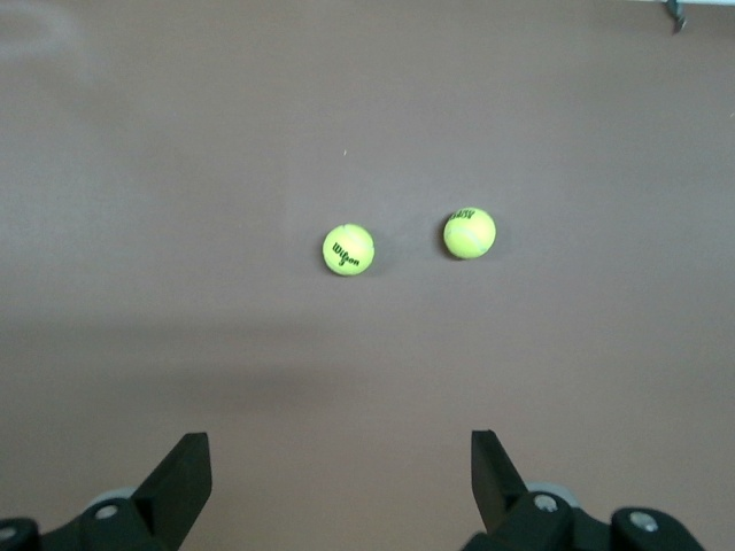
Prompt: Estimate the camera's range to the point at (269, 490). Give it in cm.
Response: about 63.2 cm

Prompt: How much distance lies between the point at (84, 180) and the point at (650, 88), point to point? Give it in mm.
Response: about 813 mm

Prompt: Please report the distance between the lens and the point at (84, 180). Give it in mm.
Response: about 605 mm

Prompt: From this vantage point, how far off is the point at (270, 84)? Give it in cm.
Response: about 61.3 cm

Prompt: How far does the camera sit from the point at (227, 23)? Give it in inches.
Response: about 23.9 in

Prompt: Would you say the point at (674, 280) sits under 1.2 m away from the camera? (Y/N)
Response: Y

